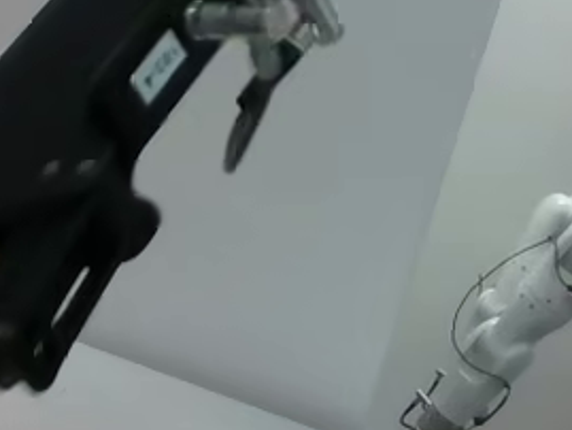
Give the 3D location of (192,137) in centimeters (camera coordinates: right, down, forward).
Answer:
(-6.1, -5.1, 84.6)

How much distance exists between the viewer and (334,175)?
0.834 m

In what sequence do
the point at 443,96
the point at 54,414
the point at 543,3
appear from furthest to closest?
the point at 543,3 > the point at 443,96 > the point at 54,414

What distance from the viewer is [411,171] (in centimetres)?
83.0

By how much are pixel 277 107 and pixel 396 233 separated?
11.1 centimetres

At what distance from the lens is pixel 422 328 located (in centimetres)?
272.4

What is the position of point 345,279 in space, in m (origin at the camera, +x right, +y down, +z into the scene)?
(0.038, 0.042, 0.838)

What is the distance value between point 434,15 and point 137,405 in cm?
30.4

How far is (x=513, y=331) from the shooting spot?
6.598 ft

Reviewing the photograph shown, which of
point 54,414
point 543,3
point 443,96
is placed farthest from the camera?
point 543,3

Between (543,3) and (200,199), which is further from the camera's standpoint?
(543,3)

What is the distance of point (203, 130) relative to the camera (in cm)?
84.4

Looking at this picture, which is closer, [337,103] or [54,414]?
[54,414]

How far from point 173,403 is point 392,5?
0.283m

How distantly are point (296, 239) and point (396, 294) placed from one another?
0.237 ft

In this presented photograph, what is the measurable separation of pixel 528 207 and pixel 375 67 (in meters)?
1.883

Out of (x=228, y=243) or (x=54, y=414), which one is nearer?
(x=54, y=414)

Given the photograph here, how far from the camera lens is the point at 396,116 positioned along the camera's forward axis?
828 mm

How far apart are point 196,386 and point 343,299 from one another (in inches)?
4.30

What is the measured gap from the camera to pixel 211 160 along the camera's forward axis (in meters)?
0.844

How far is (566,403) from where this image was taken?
263.6 cm

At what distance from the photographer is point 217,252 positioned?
847 mm

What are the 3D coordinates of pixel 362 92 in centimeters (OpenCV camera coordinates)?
(4.9, -7.8, 82.8)
